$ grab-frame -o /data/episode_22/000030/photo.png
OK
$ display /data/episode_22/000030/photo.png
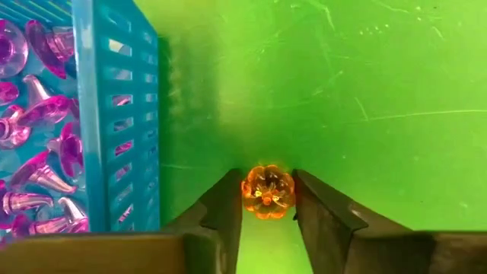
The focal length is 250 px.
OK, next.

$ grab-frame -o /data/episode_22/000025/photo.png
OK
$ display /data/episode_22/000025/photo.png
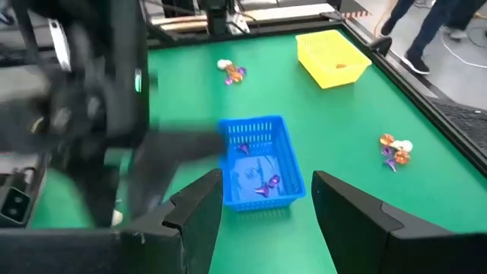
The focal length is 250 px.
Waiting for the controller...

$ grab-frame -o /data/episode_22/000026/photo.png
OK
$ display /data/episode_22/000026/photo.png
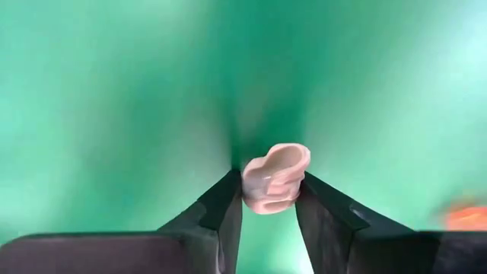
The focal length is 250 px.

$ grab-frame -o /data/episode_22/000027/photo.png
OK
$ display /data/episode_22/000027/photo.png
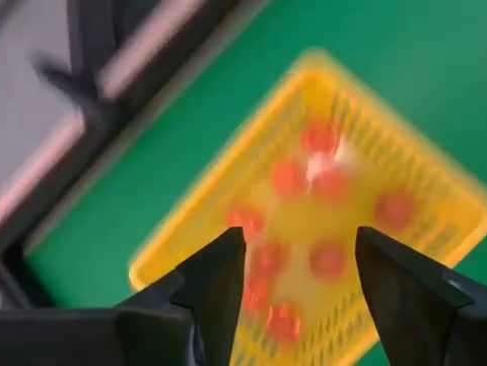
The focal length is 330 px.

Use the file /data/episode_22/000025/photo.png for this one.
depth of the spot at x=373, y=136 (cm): 46.7
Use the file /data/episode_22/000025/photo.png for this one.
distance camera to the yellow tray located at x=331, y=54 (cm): 63.3
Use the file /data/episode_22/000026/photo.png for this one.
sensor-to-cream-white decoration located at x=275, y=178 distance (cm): 9.1
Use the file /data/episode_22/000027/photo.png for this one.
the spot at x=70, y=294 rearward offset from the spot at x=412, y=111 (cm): 6.0
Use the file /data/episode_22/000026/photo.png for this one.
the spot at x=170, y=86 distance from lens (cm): 8.6
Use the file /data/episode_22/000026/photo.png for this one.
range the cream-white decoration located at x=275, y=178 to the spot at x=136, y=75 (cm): 6.0
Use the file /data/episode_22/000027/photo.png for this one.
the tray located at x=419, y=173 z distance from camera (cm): 13.7
